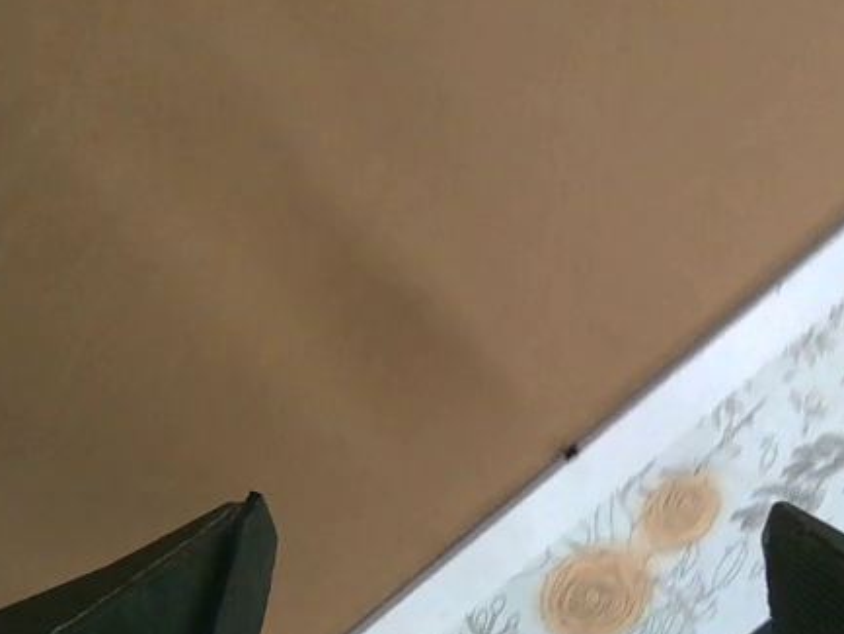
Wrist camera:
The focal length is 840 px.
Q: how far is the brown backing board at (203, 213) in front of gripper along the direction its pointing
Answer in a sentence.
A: Measured along the approach axis, the fingertips are short of the brown backing board at (203, 213) by 3.5 in.
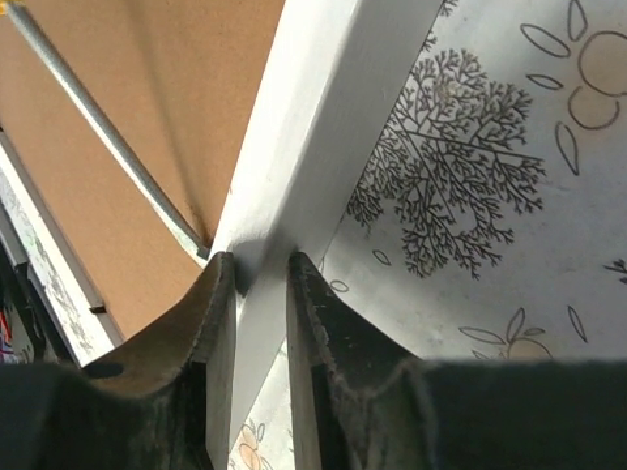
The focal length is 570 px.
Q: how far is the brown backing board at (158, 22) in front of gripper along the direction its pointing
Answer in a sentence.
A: Measured along the approach axis, the fingertips are short of the brown backing board at (158, 22) by 2.6 in.
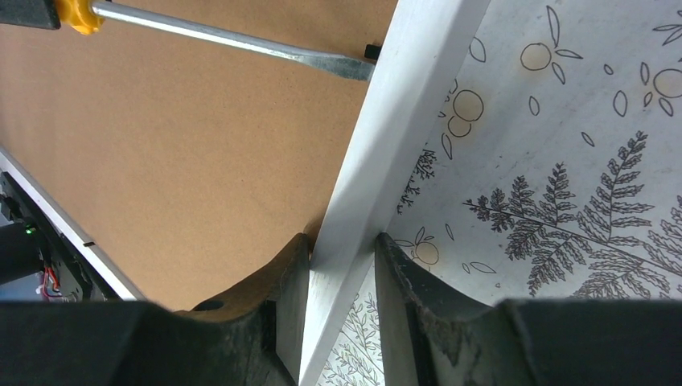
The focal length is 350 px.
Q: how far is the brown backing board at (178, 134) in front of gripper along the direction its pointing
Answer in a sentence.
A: Measured along the approach axis, the fingertips are short of the brown backing board at (178, 134) by 3.0 in.
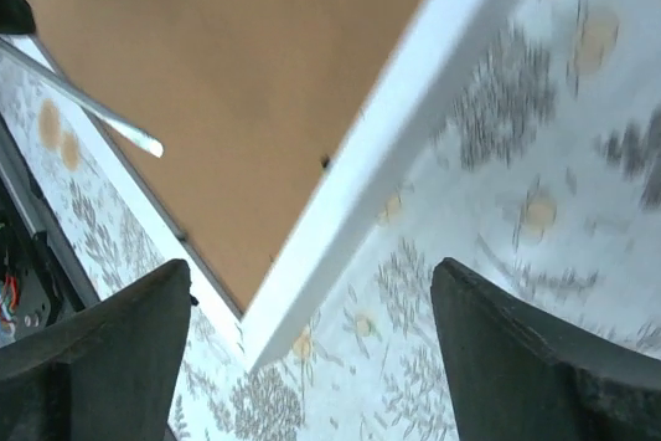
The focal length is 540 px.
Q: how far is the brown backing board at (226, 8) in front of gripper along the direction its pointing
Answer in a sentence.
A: Measured along the approach axis, the fingertips are short of the brown backing board at (226, 8) by 5.7 in.
